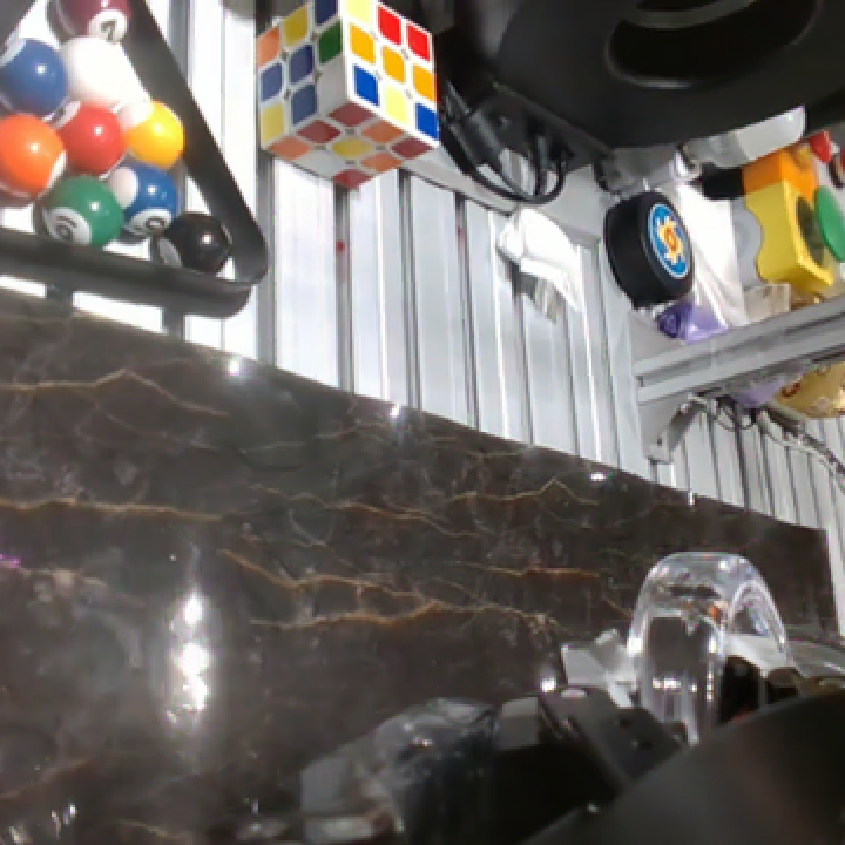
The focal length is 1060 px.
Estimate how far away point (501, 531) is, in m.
0.518
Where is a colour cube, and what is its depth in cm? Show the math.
Location: (348, 85)
Opposite edges: (259, 93), (437, 93)
Apparent size = 437 - 259 = 178 px
True size: about 7.7 cm
Depth = focal length * true size / apparent size = 1060 * 7.7 / 178 = 45.9 cm
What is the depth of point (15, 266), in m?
0.344
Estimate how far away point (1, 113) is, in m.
0.357
